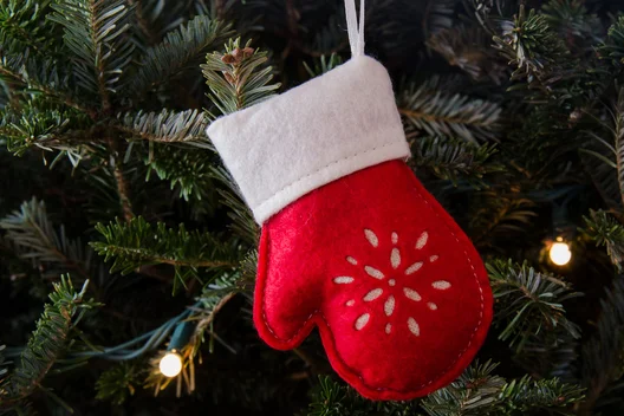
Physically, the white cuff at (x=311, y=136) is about 6.2 cm in length.
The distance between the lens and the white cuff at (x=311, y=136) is 35.0 cm.
